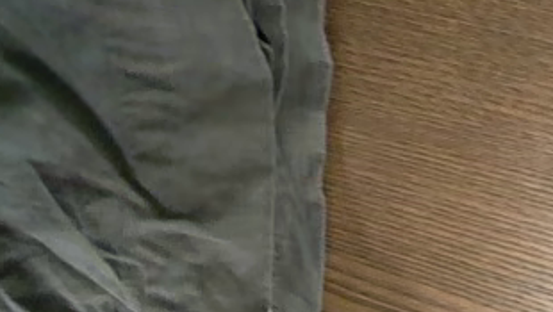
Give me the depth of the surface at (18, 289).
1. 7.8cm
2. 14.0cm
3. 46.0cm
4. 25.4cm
4. 25.4cm
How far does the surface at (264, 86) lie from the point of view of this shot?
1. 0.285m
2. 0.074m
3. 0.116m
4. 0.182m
4. 0.182m
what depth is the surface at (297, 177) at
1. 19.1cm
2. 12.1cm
1. 19.1cm
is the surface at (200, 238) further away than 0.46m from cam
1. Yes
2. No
2. No
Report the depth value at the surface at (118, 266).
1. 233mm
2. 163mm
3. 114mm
1. 233mm
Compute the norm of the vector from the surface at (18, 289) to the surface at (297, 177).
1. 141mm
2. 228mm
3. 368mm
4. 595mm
1. 141mm
